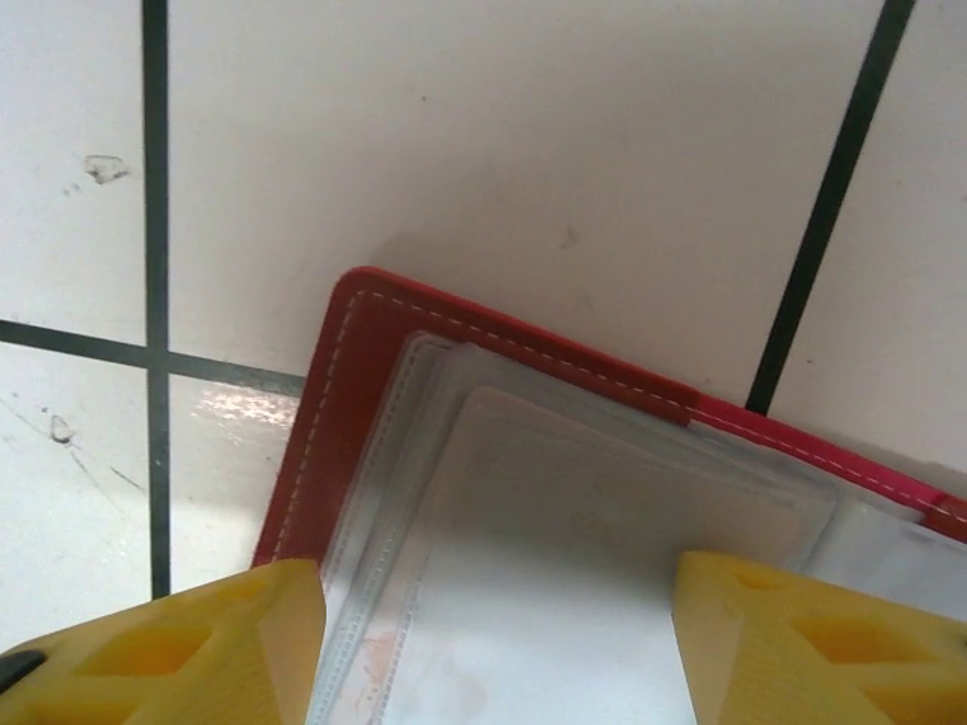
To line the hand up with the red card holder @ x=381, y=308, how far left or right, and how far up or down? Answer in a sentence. It needs 0.018 metres left and 0.039 metres up.
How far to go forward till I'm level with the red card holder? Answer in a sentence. It's 0.019 metres.
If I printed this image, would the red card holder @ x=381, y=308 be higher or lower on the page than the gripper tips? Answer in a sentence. In the image, the red card holder @ x=381, y=308 appears higher than the gripper tips.
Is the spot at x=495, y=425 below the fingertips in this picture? No.
